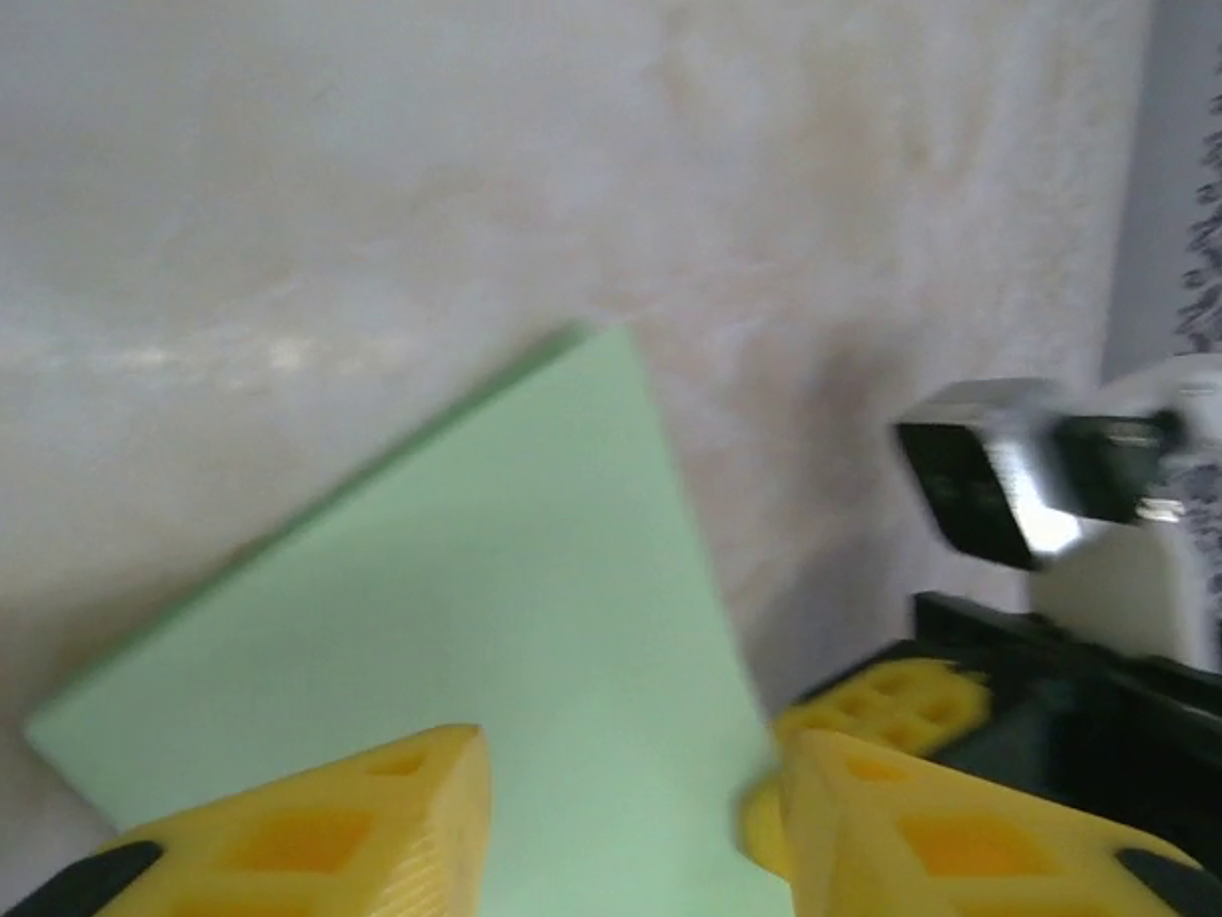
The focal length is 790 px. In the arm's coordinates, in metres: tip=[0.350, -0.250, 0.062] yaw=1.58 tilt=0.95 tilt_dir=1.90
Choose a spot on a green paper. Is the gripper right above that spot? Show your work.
Green paper: at (507, 580)
Going straight down, the gripper lands at: (394, 663)
Offset right in the image ≈ 0.023 m
Offset up in the image ≈ 0.008 m
Image right, in the arm's axes = (cos(yaw), sin(yaw)) = (cos(1.58), sin(1.58)) = (-0.009, 1.000)
Image up, in the arm's axes = (-sin(yaw), cos(yaw)) = (-1.000, -0.009)
Move = offset right × image right + offset up × image up = 0.023 × (-0.009, 1.000) + 0.008 × (-1.000, -0.009) = (-0.008, 0.023) m
Target = tip + move = (0.350, -0.250) + (-0.008, 0.023) = (0.342, -0.227) m
Length of the move = √((-0.008)² + 0.023²) = 0.024 m
Lined up (within 0.02 m)? 0.024 ≥ 0.02, so no
